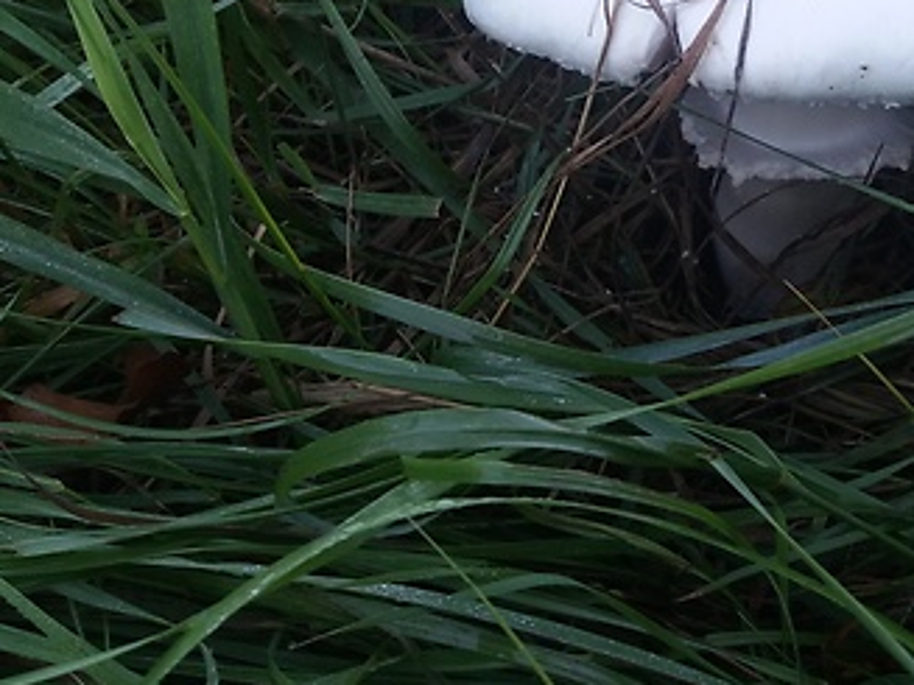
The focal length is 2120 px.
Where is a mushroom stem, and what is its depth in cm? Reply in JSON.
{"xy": [789, 183], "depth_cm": 37.7}
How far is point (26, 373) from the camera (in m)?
0.350
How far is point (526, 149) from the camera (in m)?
0.400
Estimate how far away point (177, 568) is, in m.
0.310
